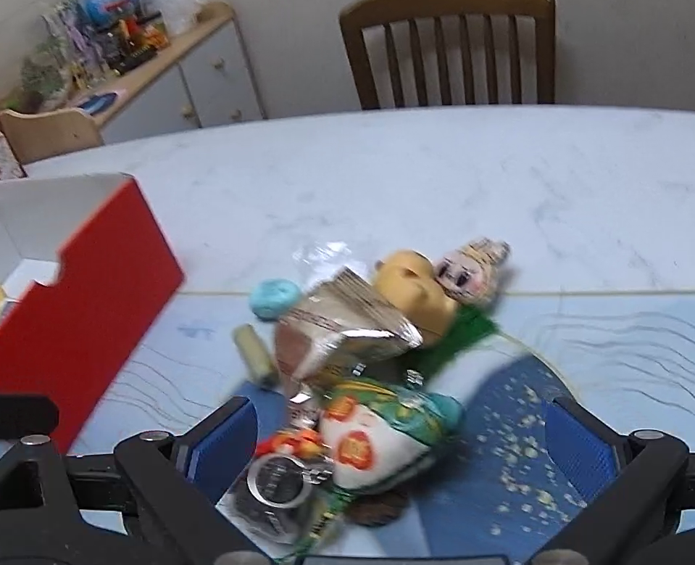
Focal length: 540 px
depth check: the spot at x=438, y=138 vs the spot at x=439, y=386, which is farther
the spot at x=438, y=138
Report the depth value at the spot at x=347, y=39.
~106.7 centimetres
How far is the spot at x=683, y=537 from me, looking through this camera?
~5.3 centimetres
What's the distance to the spot at x=626, y=3 from the camera position?
~97.0 centimetres
For this image, determine the depth of the spot at x=332, y=484.
~26.3 centimetres
Camera distance of the spot at x=385, y=367?
~33.3 centimetres
